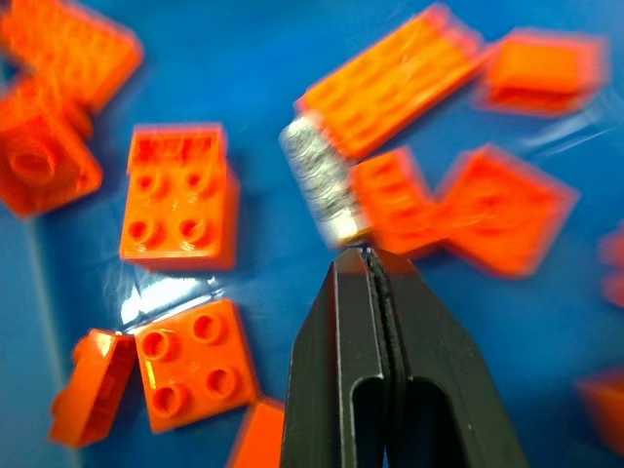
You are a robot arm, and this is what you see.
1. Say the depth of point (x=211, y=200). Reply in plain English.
Maybe 125mm.
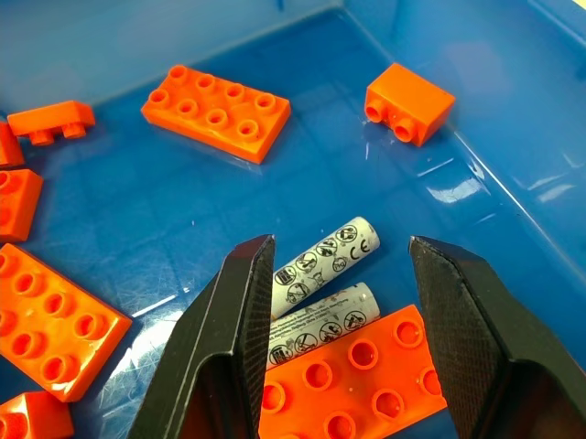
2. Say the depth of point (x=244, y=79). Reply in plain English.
Maybe 186mm.
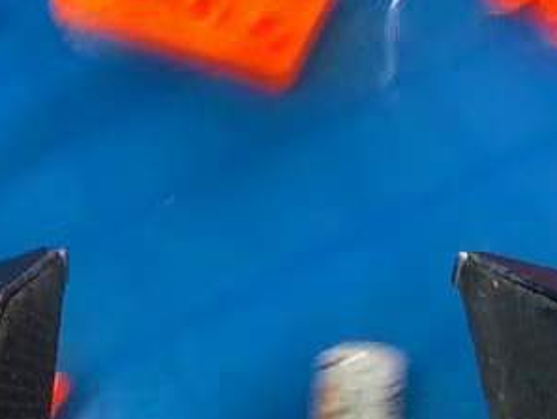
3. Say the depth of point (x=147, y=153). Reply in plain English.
Maybe 171mm.
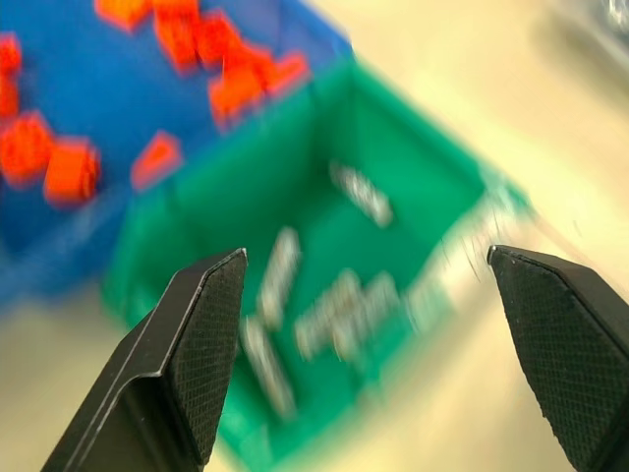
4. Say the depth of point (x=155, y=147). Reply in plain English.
Maybe 243mm.
